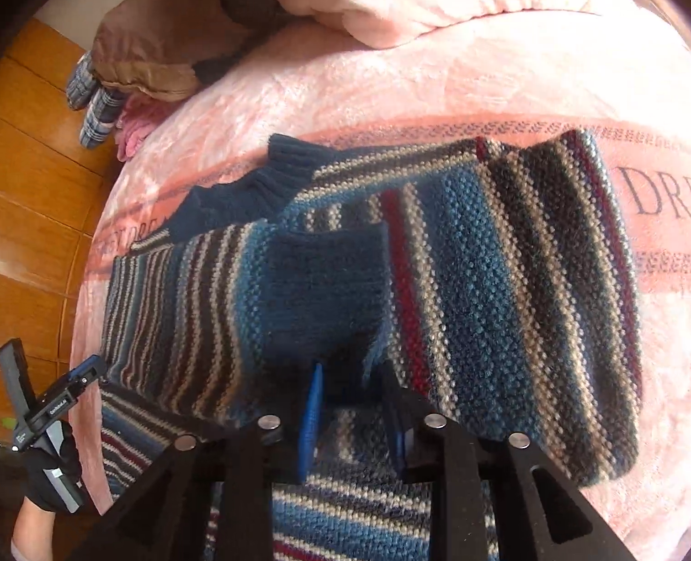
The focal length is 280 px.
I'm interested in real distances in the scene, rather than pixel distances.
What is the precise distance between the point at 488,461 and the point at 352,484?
92 millimetres

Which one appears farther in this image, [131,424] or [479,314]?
[131,424]

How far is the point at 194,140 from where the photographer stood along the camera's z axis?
341 mm

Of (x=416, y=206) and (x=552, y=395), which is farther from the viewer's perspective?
(x=416, y=206)

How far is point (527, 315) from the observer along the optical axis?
0.324ft

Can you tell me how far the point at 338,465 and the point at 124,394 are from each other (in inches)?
11.03

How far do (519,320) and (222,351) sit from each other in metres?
0.16

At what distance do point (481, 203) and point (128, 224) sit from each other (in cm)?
50.4

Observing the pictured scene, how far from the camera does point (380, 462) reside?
111 millimetres

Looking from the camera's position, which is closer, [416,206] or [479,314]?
[479,314]

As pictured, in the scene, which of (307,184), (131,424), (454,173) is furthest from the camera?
(131,424)

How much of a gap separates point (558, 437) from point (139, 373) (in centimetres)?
30.8

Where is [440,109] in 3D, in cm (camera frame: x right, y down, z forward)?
(7.4, -13.6, 18.2)

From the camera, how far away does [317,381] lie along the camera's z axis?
0.335 feet

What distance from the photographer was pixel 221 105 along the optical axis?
35.1cm

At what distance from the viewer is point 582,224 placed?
0.289 ft

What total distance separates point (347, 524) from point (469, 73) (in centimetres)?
34.9

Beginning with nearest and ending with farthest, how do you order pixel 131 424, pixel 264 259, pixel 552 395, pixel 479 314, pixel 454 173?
pixel 552 395, pixel 479 314, pixel 454 173, pixel 264 259, pixel 131 424

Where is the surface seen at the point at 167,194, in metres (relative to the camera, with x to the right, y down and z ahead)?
(-0.245, -0.122, 0.319)

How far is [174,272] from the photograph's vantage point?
209mm

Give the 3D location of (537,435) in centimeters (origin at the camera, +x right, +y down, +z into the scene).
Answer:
(7.5, 5.9, 7.8)

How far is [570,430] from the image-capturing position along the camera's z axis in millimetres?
70

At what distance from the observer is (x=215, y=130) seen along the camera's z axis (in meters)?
0.32
